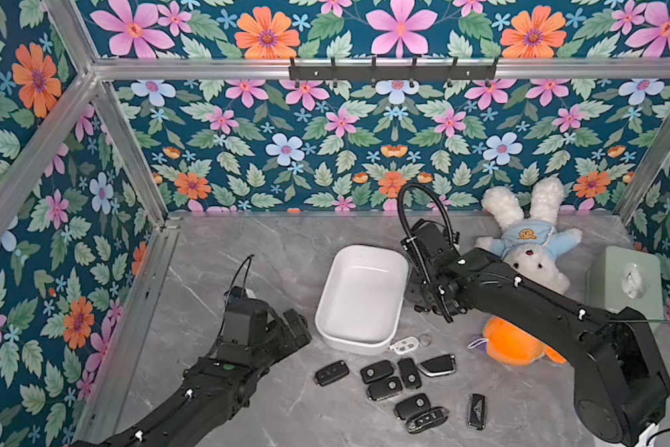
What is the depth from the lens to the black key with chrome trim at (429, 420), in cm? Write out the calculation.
Real size ≈ 8.8 cm
Opposite edges: (407, 429), (451, 410)
Size in pixels = √((451 - 407)² + (429 - 410)²) = 48 px
Focal length ≈ 490 px
Depth = focal length × real size / size in pixels = 490 × 8.8 / 48 = 89.8 cm
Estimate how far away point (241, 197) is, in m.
1.228
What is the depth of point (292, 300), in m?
1.063
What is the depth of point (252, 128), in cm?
107.4
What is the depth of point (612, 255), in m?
1.023
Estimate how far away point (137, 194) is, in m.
1.179
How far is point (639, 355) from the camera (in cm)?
52.9
